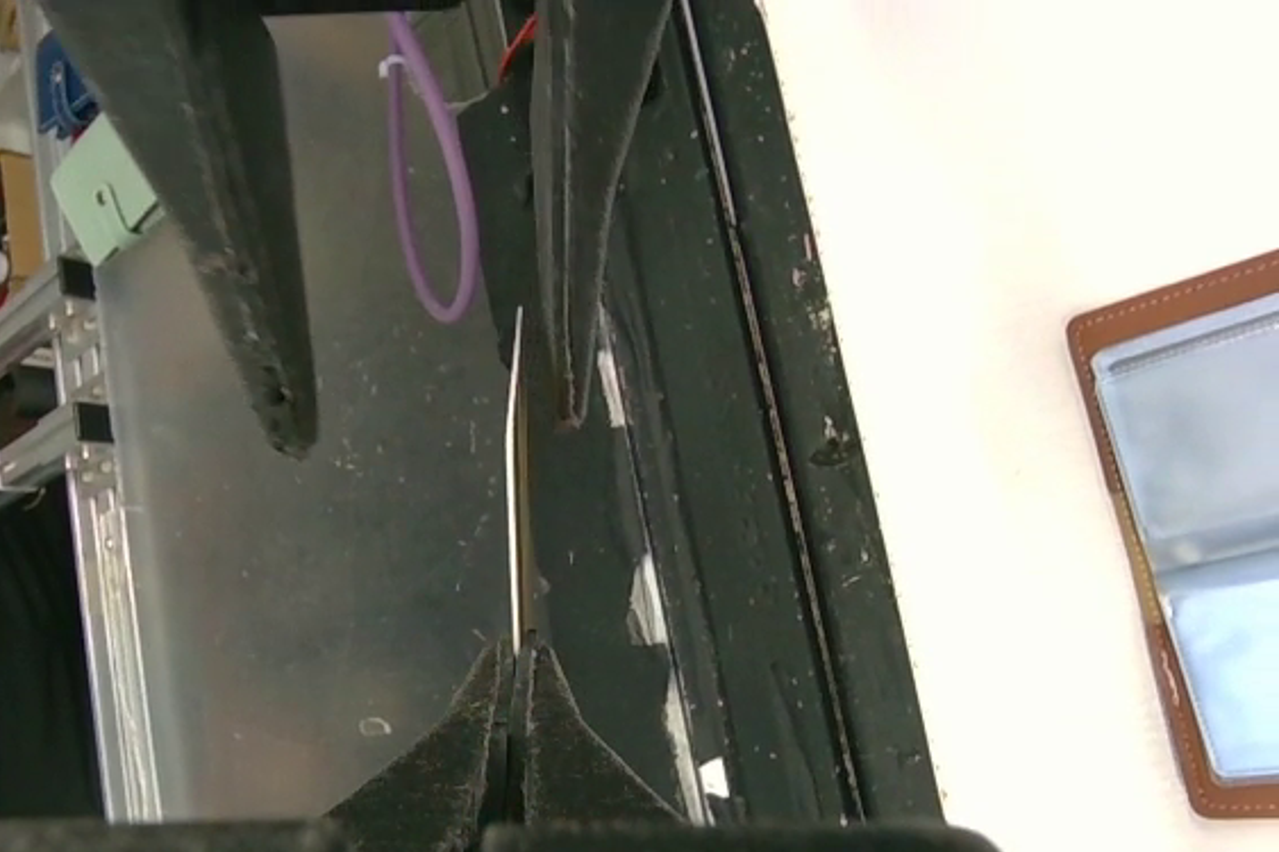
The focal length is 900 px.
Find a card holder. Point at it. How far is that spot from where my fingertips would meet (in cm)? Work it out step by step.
Where the fingertips would meet: pixel (521, 661), depth ≈ 14.9 cm
Card holder: pixel (1175, 362), depth ≈ 26.2 cm
Forward = object depth - fingertip depth = 26.2 - 14.9 = 11.3 cm
Right of the fingertips ≈ 18.9 cm
Down from the fingertips ≈ -7.3 cm
Distance = √(forward² + right² + down²) = √(11.3² + 18.9² + (-7.3)²) = 23.2 cm
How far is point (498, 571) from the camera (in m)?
0.44
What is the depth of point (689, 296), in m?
0.38
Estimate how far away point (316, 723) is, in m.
0.53
